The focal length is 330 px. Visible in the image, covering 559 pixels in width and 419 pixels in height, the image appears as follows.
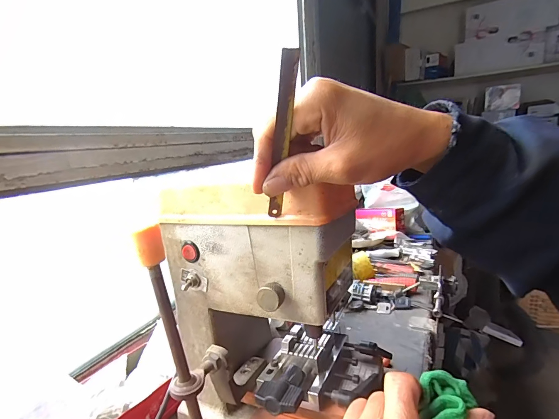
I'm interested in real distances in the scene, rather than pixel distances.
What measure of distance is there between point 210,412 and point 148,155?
35.6 centimetres

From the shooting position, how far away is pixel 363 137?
0.711 ft

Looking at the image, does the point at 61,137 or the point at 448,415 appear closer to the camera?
the point at 448,415

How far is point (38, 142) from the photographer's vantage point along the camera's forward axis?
0.360 metres

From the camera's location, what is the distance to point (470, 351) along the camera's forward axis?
4.084ft

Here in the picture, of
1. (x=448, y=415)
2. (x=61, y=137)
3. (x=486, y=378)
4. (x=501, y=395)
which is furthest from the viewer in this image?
(x=486, y=378)

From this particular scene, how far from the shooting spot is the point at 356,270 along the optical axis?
0.717 m

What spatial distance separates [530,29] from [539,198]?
1.567 metres

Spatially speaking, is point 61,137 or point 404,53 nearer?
point 61,137

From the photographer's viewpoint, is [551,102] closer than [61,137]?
No

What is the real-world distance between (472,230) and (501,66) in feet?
5.579

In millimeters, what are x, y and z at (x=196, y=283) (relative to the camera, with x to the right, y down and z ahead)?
(-84, 75, 333)

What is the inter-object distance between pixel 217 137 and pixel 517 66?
155.4 cm

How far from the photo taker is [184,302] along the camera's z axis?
347 millimetres

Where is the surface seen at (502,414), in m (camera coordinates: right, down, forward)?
(0.767, 0.707, 1.142)

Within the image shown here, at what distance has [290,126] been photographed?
22.9cm

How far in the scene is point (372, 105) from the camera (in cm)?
22.2

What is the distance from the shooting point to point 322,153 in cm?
22.9

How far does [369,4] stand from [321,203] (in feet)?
4.850

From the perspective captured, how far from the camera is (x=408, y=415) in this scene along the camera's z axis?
220 millimetres

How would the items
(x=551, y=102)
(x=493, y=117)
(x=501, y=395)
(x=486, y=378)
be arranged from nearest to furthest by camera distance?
1. (x=501, y=395)
2. (x=486, y=378)
3. (x=551, y=102)
4. (x=493, y=117)

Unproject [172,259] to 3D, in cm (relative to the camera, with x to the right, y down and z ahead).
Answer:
(-11.1, 5.2, 34.4)

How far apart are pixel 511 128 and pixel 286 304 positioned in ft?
0.750
